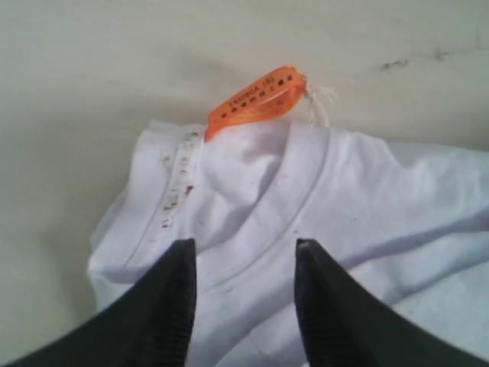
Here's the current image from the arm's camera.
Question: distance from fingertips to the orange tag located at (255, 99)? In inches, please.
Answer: 2.7

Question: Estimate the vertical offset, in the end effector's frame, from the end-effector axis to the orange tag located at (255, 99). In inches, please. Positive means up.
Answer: 1.7

